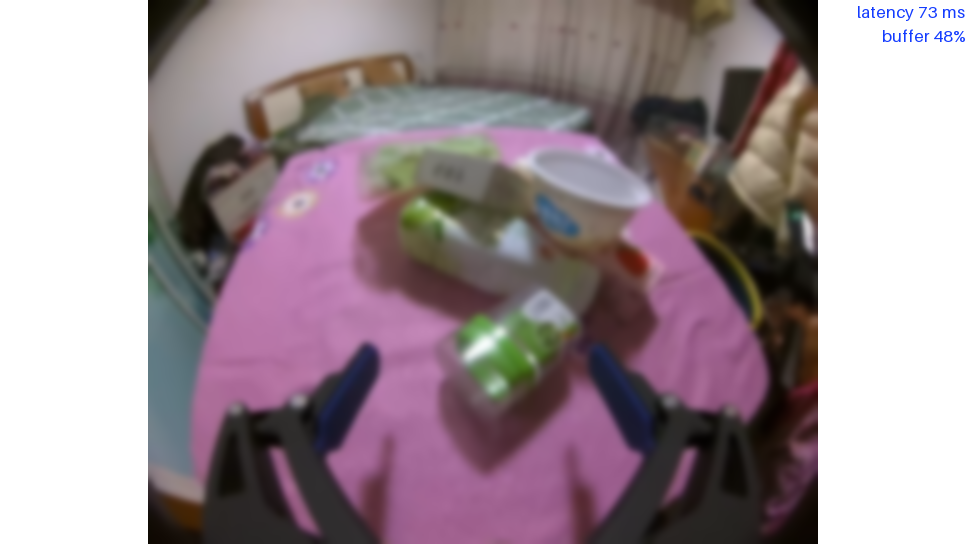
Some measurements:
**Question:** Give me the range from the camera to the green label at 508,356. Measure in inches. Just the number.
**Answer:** 4.6

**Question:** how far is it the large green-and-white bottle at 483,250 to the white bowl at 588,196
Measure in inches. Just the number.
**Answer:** 2.9

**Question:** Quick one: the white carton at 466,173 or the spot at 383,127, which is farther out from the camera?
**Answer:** spot at 383,127

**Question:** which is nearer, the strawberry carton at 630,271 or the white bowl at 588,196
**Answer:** white bowl

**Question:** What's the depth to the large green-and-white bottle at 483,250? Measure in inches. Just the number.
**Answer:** 6.6

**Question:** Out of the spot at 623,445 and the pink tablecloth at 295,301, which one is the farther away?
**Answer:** pink tablecloth at 295,301

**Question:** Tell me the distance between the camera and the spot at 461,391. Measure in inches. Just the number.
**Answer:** 5.5

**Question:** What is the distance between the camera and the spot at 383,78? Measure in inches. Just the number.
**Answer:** 73.0

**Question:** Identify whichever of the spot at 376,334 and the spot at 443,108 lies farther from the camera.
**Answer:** spot at 443,108

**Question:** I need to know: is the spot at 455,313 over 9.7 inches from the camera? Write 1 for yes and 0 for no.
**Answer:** 0

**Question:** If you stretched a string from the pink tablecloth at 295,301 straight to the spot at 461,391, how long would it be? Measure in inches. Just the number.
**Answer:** 6.5

